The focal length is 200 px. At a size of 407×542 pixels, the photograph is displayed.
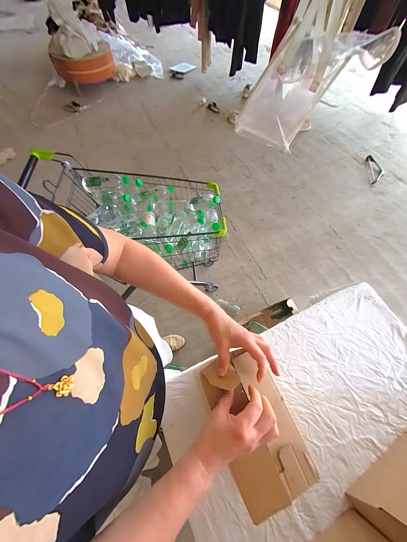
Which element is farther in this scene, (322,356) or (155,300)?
(155,300)

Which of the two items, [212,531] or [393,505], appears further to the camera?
[212,531]

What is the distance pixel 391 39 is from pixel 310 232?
4.532 feet

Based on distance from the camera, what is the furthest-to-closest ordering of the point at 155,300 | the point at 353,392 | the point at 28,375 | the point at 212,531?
the point at 155,300 → the point at 353,392 → the point at 212,531 → the point at 28,375

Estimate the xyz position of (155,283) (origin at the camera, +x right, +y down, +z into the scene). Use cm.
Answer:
(-9.1, 2.4, 37.7)

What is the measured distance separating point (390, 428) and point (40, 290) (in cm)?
86.8

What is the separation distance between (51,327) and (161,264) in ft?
0.684

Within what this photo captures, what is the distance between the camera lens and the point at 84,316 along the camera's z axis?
0.215 meters

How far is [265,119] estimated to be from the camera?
692mm

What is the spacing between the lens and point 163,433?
52.5 centimetres

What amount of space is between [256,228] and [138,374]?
164.3 centimetres

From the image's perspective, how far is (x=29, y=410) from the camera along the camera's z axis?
15.1 centimetres

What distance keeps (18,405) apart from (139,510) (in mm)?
242

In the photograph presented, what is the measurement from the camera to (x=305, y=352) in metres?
0.622

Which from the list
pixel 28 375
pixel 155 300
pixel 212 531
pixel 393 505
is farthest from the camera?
pixel 155 300

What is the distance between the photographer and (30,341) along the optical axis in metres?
0.159

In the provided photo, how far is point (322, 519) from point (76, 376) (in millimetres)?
691

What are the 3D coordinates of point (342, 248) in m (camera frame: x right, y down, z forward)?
(1.176, -0.192, 1.669)

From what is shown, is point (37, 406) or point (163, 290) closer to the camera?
point (37, 406)

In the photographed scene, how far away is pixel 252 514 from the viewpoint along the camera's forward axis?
12.17 inches

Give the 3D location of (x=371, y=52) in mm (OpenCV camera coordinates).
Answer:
(426, -555, 501)

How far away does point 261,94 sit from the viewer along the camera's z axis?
0.622m

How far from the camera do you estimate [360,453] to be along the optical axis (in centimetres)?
51.9
